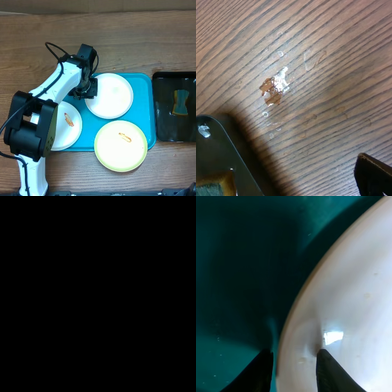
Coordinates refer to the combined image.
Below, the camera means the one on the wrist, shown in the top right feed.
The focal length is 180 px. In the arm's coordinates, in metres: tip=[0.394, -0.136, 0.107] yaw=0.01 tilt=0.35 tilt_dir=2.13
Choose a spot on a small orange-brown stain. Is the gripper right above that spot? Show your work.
Small orange-brown stain: pixel (273, 91)
Going straight down, the gripper lands at: (288, 115)
Error right in the picture ~ -0.019 m
Error up in the picture ~ 0.026 m
Picture right, in the arm's axes = (cos(yaw), sin(yaw)) = (cos(0.01), sin(0.01)) = (1.000, 0.010)
Picture up, in the arm's axes = (-sin(yaw), cos(yaw)) = (-0.010, 1.000)
Move = error right * picture right + error up * picture up = -0.019 * (1.000, 0.010) + 0.026 * (-0.010, 1.000) = (-0.019, 0.026) m
New position = tip + move = (0.394, -0.136) + (-0.019, 0.026) = (0.375, -0.110) m
Length of the move = sqrt((-0.019)**2 + 0.026**2) = 0.032 m
Lined up (within 0.02 m)? 0.032 >= 0.02, so no
